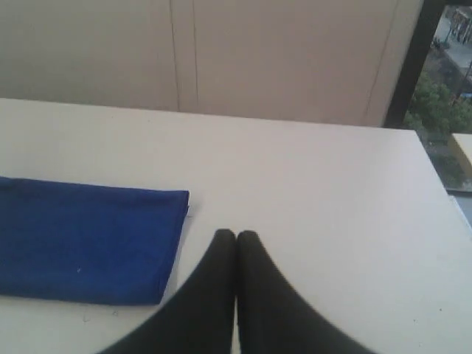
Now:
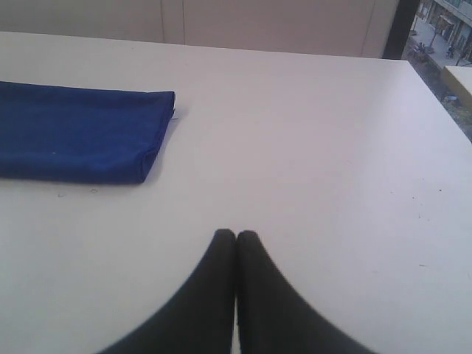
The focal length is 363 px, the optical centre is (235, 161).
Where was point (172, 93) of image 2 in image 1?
[187, 192]
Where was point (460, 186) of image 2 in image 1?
[460, 299]
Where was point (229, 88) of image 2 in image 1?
[239, 172]
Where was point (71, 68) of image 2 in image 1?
[90, 153]
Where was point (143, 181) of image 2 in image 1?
[160, 300]
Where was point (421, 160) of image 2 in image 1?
[424, 266]
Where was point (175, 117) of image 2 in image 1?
[188, 215]
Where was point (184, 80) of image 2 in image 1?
[196, 163]
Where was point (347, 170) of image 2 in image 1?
[352, 281]
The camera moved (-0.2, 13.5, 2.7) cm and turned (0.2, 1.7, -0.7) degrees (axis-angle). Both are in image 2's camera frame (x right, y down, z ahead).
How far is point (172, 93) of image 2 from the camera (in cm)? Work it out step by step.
In image 1: (187, 192)
Lens distortion: small
Without the rotation = (187, 192) rotated by (-0.2, -1.7, 0.7) degrees = (176, 193)
Disparity in y = 193 − 93 = 100 px
Pixels from centre = 193 − 161 = 32 px
Depth = (focal length × move down − pixels from centre × move ahead) / disparity = (363 × 13.5 − 32 × 2.7) / 100 = (4900.5 − 86.4) / 100 = 4814.1 / 100 = 48.1 cm
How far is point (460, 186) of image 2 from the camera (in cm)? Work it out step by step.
In image 1: (460, 299)
Lens distortion: small
Without the rotation = (460, 299) rotated by (-0.2, -1.7, 0.7) degrees = (444, 301)
Disparity in y = 301 − 186 = 115 px
Pixels from centre = 301 − 161 = 140 px
Depth = (focal length × move down − pixels from centre × move ahead) / disparity = (363 × 13.5 − 140 × 2.7) / 115 = (4900.5 − 378) / 115 = 4522.5 / 115 = 39.3 cm
